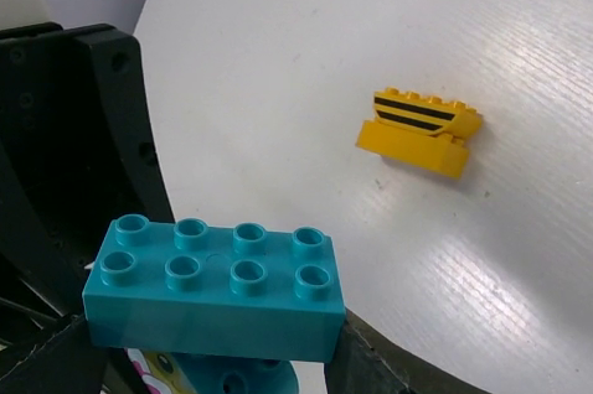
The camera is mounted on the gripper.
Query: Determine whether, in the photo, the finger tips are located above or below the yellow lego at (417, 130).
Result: below
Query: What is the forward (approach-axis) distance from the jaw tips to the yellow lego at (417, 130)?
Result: 6.6 inches
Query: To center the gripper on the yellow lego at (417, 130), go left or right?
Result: right
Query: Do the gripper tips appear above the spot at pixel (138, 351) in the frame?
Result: yes
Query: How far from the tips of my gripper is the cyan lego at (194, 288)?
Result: 1.2 inches
